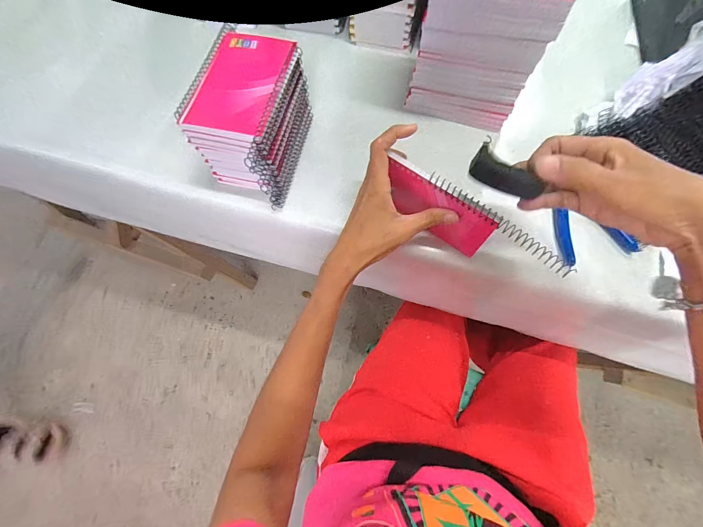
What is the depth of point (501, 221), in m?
0.29
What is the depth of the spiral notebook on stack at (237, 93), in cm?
32.2
